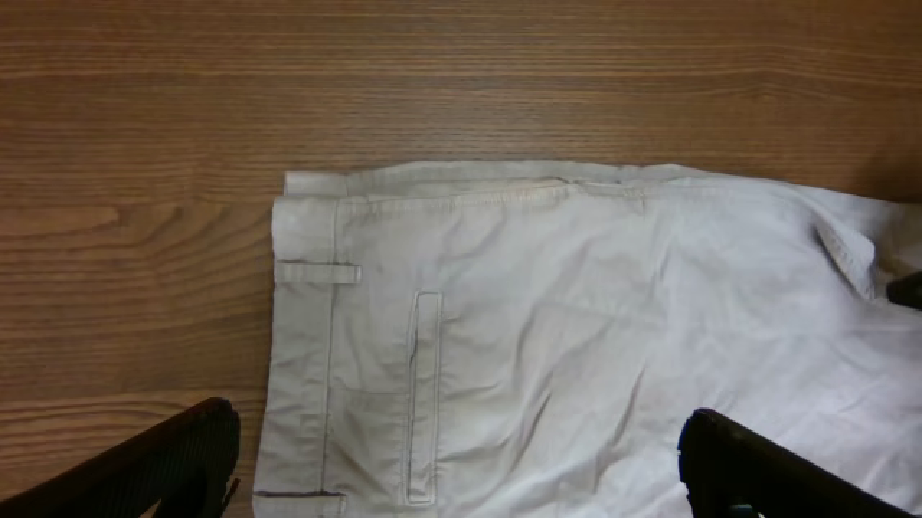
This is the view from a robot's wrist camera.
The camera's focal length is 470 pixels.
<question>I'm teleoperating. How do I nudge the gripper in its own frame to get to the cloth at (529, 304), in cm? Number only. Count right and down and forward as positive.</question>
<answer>(4.7, 10.2, 21.4)</answer>
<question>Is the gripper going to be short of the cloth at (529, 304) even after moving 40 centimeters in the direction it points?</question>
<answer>No.</answer>
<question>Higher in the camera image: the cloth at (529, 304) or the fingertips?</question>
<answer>The cloth at (529, 304).</answer>
